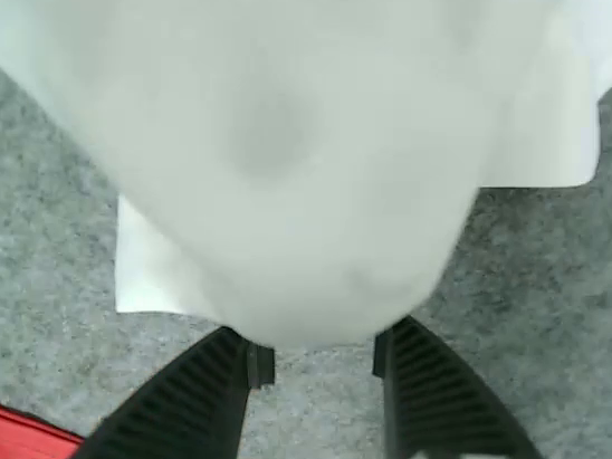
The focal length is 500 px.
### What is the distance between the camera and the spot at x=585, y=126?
14.6cm.

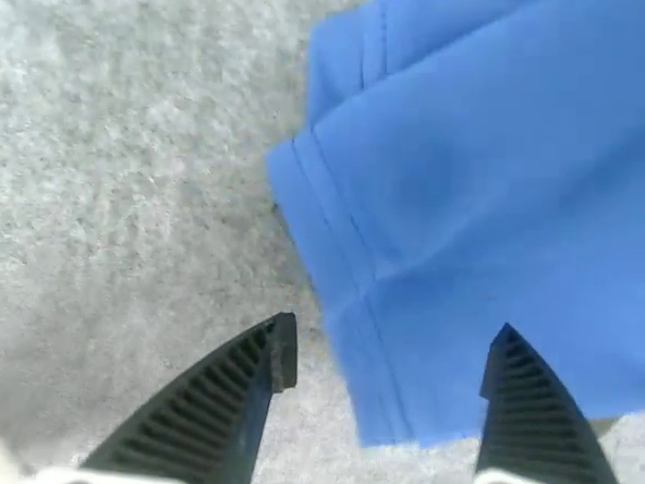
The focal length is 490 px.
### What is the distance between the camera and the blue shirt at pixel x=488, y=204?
17.7cm.

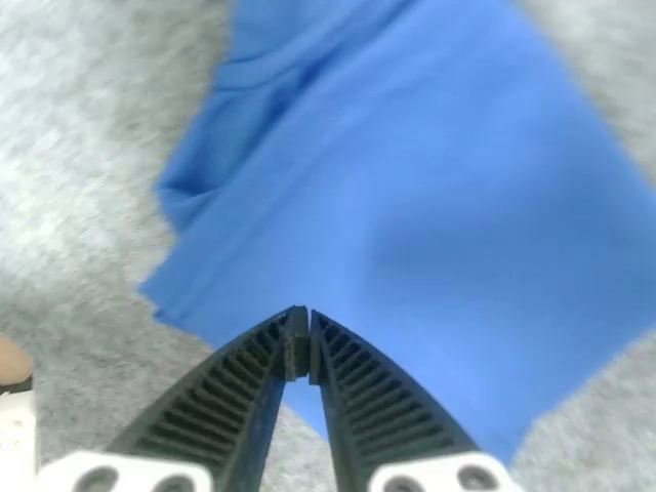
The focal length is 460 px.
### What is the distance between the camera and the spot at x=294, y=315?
13.3cm.

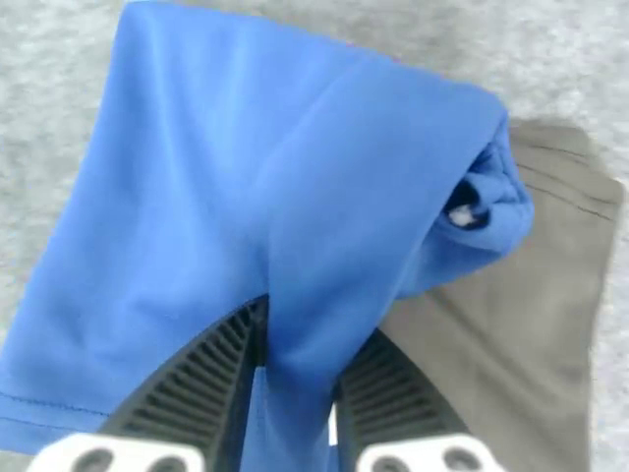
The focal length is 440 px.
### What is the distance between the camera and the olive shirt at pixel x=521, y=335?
20.6cm.

